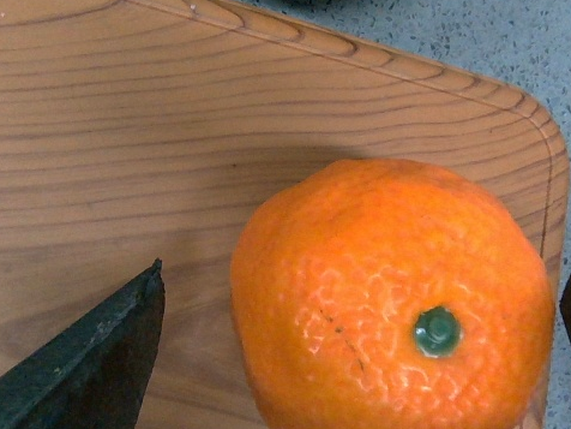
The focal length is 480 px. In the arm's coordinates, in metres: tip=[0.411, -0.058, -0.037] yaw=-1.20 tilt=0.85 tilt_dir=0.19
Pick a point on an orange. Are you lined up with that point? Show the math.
Orange: pixel (392, 314)
Where the gripper would land if lowered straight down: (363, 287)
Gap right in the image ~ -0.001 m
Gap up in the image ~ -0.007 m
Image right, in the arm's axes = (cos(yaw), sin(yaw)) = (cos(-1.20), sin(-1.20)) = (0.362, -0.932)
Image up, in the arm's axes = (-sin(yaw), cos(yaw)) = (0.932, 0.362)
Move = gap right * image right + gap up * image up = -0.001 * (0.362, -0.932) + (-0.007) * (0.932, 0.362) = (-0.007, -0.002) m
New position = tip + move = (0.411, -0.058) + (-0.007, -0.002) = (0.404, -0.060) m
Distance to move = sqrt((-0.007)**2 + (-0.002)**2) = 0.007 m
Lined up (within 0.02 m)? 0.007 < 0.02, so yes
